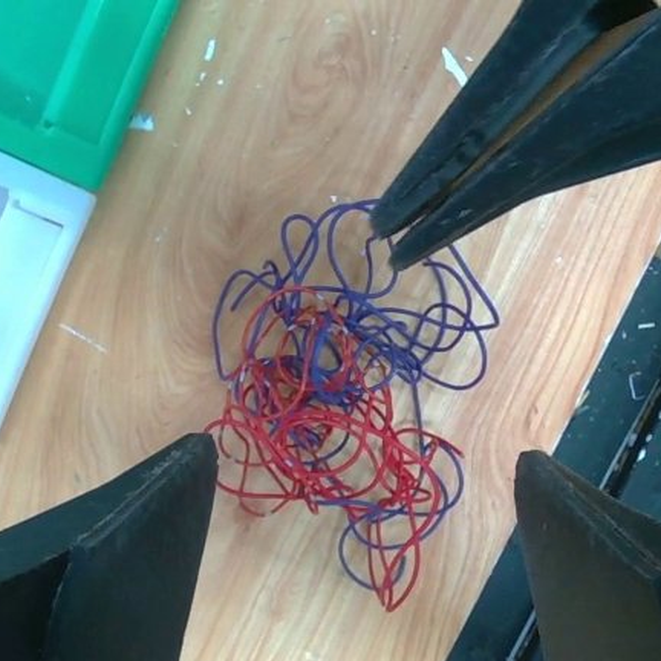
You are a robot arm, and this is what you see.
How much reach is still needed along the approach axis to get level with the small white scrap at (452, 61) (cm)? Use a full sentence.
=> To be level with the small white scrap at (452, 61), the gripper must still advance 20cm.
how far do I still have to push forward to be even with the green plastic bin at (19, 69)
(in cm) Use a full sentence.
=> The remaining forward travel before the fingers are even with the green plastic bin at (19, 69) is 18cm.
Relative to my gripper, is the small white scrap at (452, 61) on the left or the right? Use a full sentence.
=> The lateral correction needed for the small white scrap at (452, 61) is to the right.
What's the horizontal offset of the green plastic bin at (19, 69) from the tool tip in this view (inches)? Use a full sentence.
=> In the left-right direction, the green plastic bin at (19, 69) is displaced from the claw by 6in left.
